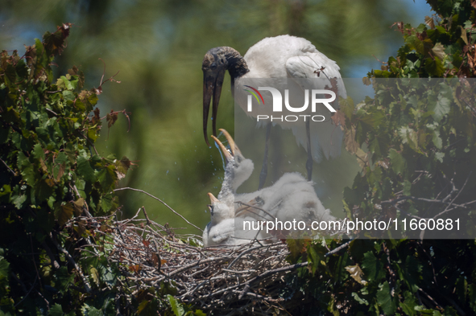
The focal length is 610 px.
[request] Would the wood stork at <275, 66> go between two walls 0.8ft apart?
[reply] no
